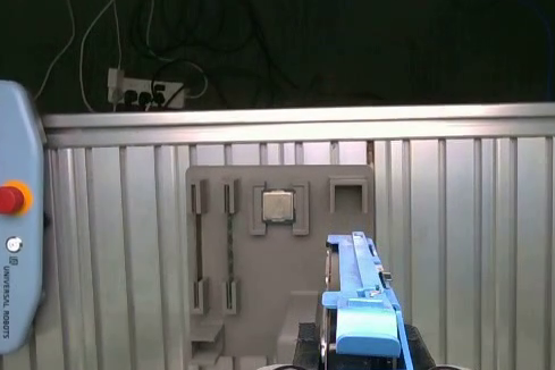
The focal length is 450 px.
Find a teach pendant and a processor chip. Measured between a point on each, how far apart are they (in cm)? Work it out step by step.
Teach pendant: at (1, 230), depth ~ 47.5 cm
Processor chip: at (276, 205), depth ~ 48.7 cm
Gap in the image plane ~ 29.5 cm
Depth gap = 48.7 - 47.5 = 1.2 cm
Distance = sqrt(gap in the image plane**2 + depth gap**2) = sqrt(29.5**2 + 1.2**2) = 29.5 cm
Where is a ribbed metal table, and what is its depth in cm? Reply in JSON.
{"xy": [539, 253], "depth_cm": 50.8}
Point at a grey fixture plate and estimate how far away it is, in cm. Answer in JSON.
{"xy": [217, 230], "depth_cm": 49.5}
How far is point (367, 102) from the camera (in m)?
1.343
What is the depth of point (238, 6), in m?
1.327
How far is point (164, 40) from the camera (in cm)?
133.9
